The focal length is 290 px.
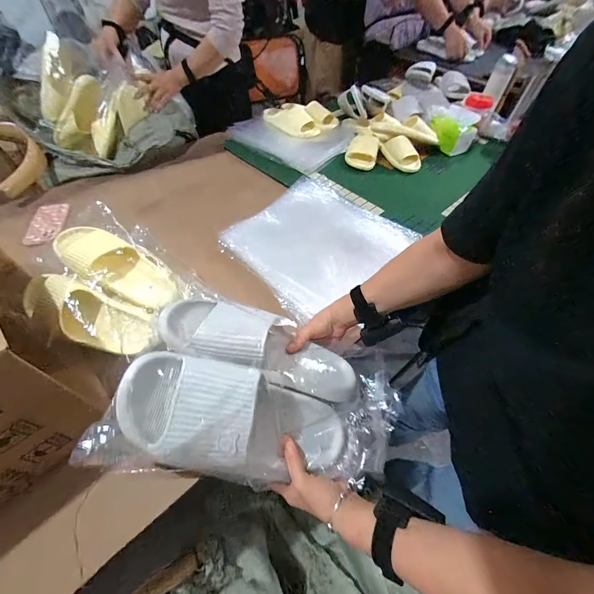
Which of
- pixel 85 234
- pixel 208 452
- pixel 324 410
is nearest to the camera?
pixel 208 452

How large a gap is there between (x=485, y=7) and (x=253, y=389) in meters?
2.296

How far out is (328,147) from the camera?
40.79 inches

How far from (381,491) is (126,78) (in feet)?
4.065

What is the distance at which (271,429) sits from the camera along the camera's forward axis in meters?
0.367

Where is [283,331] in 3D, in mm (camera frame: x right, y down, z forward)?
(-22, 55, 462)

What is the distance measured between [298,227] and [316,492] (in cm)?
56.6

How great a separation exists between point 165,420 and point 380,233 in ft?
2.007

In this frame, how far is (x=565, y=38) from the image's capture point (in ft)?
4.391

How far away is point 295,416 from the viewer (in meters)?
0.385

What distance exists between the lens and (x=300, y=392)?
400mm

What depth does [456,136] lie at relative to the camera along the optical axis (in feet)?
3.354

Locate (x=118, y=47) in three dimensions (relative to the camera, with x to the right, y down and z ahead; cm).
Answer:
(-55.5, -77.6, 91.1)

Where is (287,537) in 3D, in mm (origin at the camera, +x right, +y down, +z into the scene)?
(-28, 701, 856)

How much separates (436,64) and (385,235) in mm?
1097

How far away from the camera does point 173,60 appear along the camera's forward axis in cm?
107.8

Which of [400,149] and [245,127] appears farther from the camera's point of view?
[245,127]

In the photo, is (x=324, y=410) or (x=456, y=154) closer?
(x=324, y=410)

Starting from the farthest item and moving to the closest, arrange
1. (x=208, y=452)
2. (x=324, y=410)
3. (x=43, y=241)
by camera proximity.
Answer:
1. (x=43, y=241)
2. (x=324, y=410)
3. (x=208, y=452)

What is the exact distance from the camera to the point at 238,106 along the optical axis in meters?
1.314

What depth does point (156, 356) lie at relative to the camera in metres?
0.328

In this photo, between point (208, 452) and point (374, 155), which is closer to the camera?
point (208, 452)

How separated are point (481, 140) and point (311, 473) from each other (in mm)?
1345
